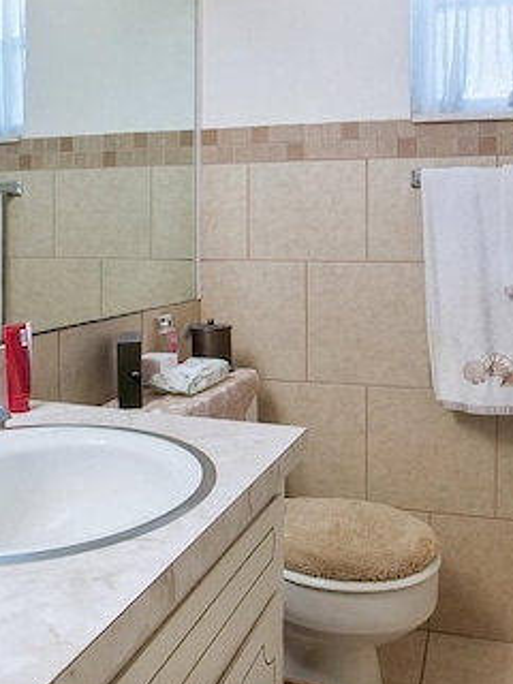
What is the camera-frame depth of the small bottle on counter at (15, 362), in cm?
121.1
